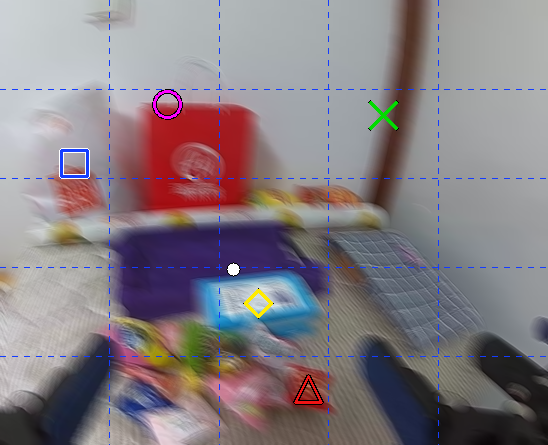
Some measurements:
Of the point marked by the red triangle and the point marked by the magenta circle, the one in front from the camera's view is the point marked by the red triangle.
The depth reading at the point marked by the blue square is 46.0 centimetres.
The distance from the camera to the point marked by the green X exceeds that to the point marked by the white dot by 29.9 centimetres.
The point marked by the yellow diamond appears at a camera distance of 38.4 centimetres.
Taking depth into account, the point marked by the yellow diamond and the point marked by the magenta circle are 50.3 centimetres apart.
